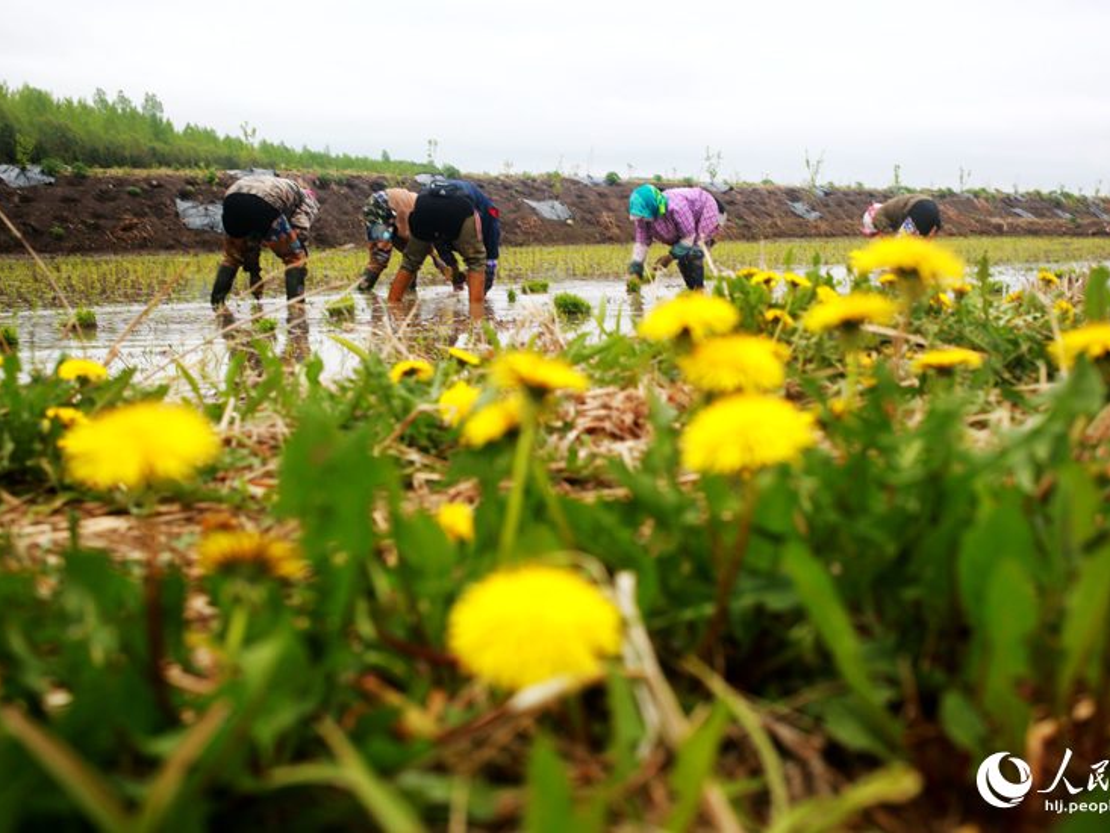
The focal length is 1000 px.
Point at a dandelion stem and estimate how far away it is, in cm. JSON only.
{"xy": [730, 573], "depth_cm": 26.5}
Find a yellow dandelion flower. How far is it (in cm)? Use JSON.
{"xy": [533, 627], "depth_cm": 24.6}
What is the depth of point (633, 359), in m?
0.395
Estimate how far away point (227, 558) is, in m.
0.264
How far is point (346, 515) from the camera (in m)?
0.270
